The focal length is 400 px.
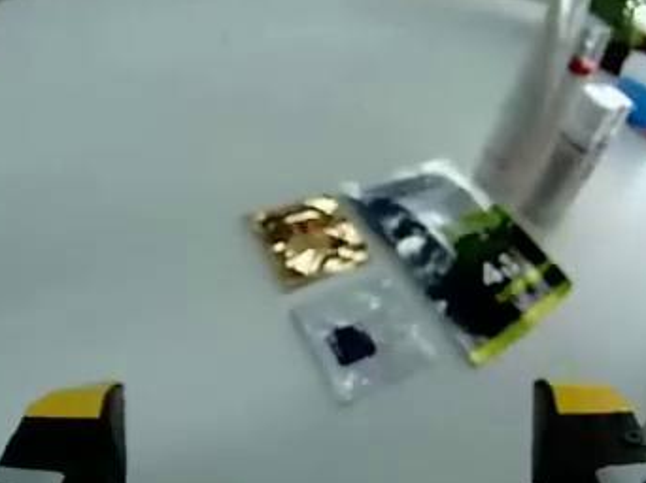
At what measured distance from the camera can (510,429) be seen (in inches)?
7.49

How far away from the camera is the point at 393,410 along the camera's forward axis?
7.59 inches

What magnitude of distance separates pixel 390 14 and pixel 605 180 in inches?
19.15

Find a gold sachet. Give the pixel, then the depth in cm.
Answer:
(310, 238), 26.1 cm

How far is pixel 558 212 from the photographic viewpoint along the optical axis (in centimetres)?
29.6

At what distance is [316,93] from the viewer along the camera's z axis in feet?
1.283

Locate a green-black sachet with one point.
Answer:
(505, 283)

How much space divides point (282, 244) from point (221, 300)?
5.6 cm

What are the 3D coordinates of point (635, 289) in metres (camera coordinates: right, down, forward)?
(0.278, 0.048, 0.276)

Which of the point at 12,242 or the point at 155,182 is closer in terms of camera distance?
the point at 12,242

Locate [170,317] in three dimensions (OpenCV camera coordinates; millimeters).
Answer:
(-83, 43, 207)

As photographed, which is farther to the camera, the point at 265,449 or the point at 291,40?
the point at 291,40

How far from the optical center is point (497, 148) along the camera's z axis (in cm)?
29.4

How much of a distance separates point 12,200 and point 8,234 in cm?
3.6

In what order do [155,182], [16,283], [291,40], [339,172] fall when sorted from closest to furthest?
[16,283] < [155,182] < [339,172] < [291,40]

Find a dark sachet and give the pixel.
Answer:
(414, 219)

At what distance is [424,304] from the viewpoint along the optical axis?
0.240 m

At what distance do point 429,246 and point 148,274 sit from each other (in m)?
0.183

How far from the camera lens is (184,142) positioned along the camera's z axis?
307mm

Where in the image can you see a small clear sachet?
(359,340)

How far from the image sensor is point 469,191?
1.043ft
